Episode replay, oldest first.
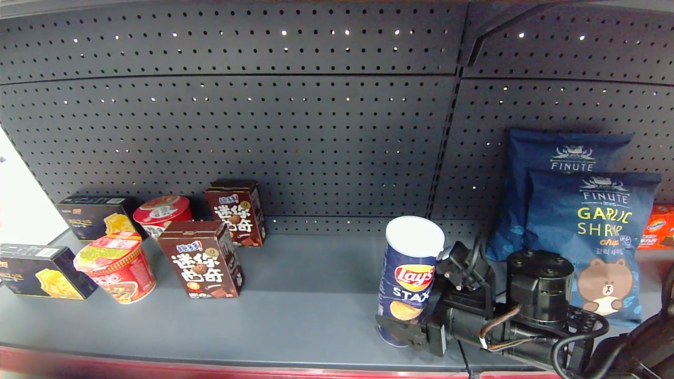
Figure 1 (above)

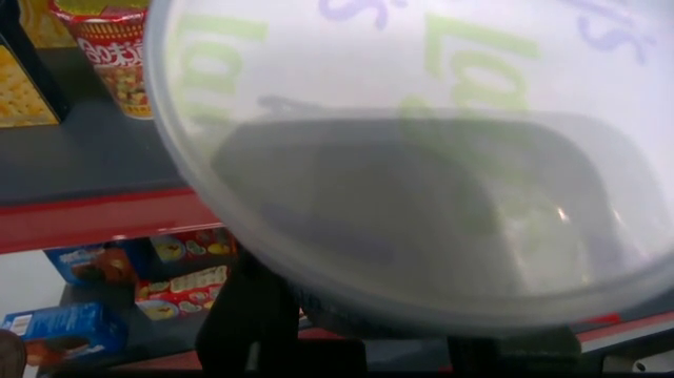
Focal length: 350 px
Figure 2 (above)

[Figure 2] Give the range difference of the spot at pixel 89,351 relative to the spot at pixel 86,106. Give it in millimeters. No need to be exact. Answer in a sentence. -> Taking the spot at pixel 86,106 as the reference, the spot at pixel 89,351 is farther away by 188 mm.
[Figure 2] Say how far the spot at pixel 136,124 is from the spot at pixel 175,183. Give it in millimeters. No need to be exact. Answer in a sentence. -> The direct distance between the spot at pixel 136,124 and the spot at pixel 175,183 works out to 91 mm.
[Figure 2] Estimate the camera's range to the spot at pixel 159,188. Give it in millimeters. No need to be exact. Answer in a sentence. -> The distance from the camera to the spot at pixel 159,188 is 289 mm.
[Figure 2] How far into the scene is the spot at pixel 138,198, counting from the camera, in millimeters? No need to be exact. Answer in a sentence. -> The distance between the lens and the spot at pixel 138,198 is 284 mm.
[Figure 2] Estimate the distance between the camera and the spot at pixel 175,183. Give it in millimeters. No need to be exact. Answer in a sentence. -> Seen from the camera, the spot at pixel 175,183 lies at a depth of 291 mm.
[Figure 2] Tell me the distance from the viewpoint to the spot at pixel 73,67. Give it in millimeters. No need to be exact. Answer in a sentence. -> The distance from the camera to the spot at pixel 73,67 comes out to 381 mm.
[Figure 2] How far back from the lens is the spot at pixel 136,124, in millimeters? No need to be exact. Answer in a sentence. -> The photo places the spot at pixel 136,124 at a depth of 331 mm.
